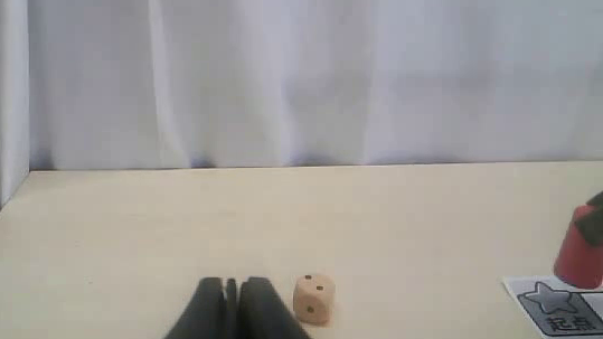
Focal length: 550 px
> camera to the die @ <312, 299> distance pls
About 16.7 inches.
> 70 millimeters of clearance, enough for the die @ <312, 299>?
yes
